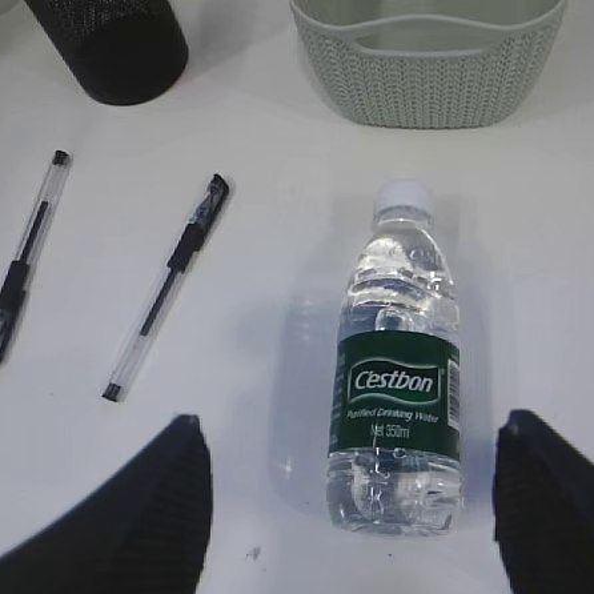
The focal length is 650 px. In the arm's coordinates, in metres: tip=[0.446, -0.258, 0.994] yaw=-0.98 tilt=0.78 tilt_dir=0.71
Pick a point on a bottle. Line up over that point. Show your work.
Bottle: pixel (394, 462)
Where the gripper would land: (389, 488)
Error right in the picture ≈ 0.003 m
Error up in the picture ≈ 0.010 m
Picture right, in the arm's axes = (cos(yaw), sin(yaw)) = (cos(-0.98), sin(-0.98)) = (0.557, -0.830)
Picture up, in the arm's axes = (-sin(yaw), cos(yaw)) = (0.830, 0.557)
Move = error right · picture right + error up · picture up = 0.003 · (0.557, -0.830) + 0.010 · (0.830, 0.557) = (0.010, 0.003) m
Goal = tip + move = (0.446, -0.258) + (0.010, 0.003) = (0.456, -0.255) m
Distance to move = √(0.010² + 0.003²) = 0.010 m
Lined up already (within 0.02 m)? 0.010 < 0.02, so yes
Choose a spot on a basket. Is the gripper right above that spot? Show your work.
Basket: pixel (397, 63)
Where the gripper would land: (389, 488)
Error right in the picture ≈ 0.012 m
Error up in the picture ≈ 0.216 m
Picture right, in the arm's axes = (cos(yaw), sin(yaw)) = (cos(-0.98), sin(-0.98)) = (0.557, -0.830)
Picture up, in the arm's axes = (-sin(yaw), cos(yaw)) = (0.830, 0.557)
Move = error right · picture right + error up · picture up = 0.012 · (0.557, -0.830) + 0.216 · (0.830, 0.557) = (0.186, 0.110) m
Goal = tip + move = (0.446, -0.258) + (0.186, 0.110) = (0.632, -0.148) m
Distance to move = √(0.186² + 0.110²) = 0.216 m
Lined up (within 0.02 m)? 0.216 ≥ 0.02, so no
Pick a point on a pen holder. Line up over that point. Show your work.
Pen holder: pixel (125, 49)
Where the gripper would land: (389, 488)
Error right in the picture ≈ -0.158 m
Error up in the picture ≈ 0.272 m
Picture right, in the arm's axes = (cos(yaw), sin(yaw)) = (cos(-0.98), sin(-0.98)) = (0.557, -0.830)
Picture up, in the arm's axes = (-sin(yaw), cos(yaw)) = (0.830, 0.557)
Move = error right · picture right + error up · picture up = -0.158 · (0.557, -0.830) + 0.272 · (0.830, 0.557) = (0.138, 0.283) m
Goal = tip + move = (0.446, -0.258) + (0.138, 0.283) = (0.584, 0.025) m
Distance to move = √(0.138² + 0.283²) = 0.315 m
Lined up already (within 0.02 m)? 0.315 ≥ 0.02, so no
